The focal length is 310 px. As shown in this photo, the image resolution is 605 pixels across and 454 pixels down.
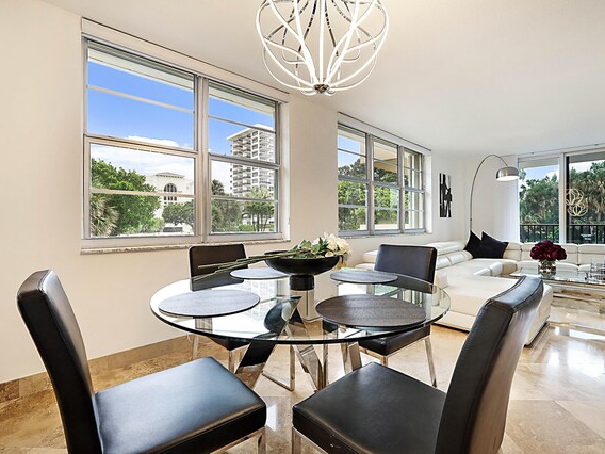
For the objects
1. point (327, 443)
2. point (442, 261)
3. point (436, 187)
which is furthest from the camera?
point (436, 187)

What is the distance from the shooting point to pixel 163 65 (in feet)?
8.37

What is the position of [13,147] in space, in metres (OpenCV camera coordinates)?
(-1.74, -0.48, 1.86)

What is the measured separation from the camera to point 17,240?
188 centimetres

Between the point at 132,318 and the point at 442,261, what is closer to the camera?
the point at 132,318

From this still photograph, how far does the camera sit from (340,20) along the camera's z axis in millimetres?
2100

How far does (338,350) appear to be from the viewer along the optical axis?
2.50 meters

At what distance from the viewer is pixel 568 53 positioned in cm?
247

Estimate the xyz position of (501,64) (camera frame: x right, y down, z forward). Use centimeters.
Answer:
(172, -141, 265)

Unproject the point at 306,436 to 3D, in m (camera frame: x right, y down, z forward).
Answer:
(0.01, 0.68, 1.00)

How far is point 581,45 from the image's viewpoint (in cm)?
235

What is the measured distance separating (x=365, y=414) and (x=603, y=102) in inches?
178

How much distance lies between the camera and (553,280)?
3.08m

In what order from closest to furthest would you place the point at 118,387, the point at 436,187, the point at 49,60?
1. the point at 118,387
2. the point at 49,60
3. the point at 436,187

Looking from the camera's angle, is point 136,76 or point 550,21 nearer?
point 550,21

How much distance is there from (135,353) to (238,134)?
208 centimetres

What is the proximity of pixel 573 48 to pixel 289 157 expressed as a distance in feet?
8.26

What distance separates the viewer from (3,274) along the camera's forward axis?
1.84 m

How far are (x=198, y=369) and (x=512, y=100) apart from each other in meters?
4.05

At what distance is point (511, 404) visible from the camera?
1.80m

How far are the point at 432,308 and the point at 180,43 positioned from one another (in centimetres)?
256

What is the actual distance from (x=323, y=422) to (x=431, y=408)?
0.36 meters
